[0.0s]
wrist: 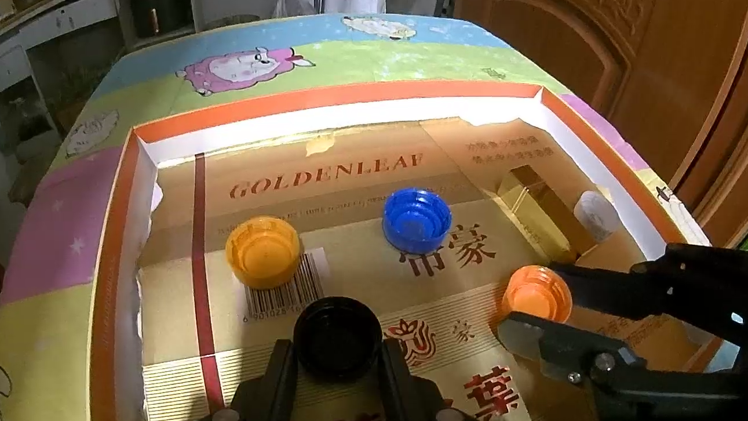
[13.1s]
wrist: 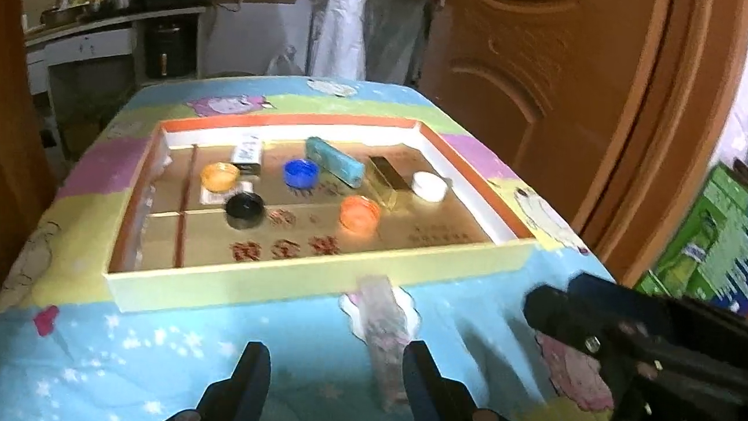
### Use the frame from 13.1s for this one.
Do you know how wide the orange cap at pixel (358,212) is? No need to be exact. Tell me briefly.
Edge to edge, the orange cap at pixel (358,212) spans 0.03 meters.

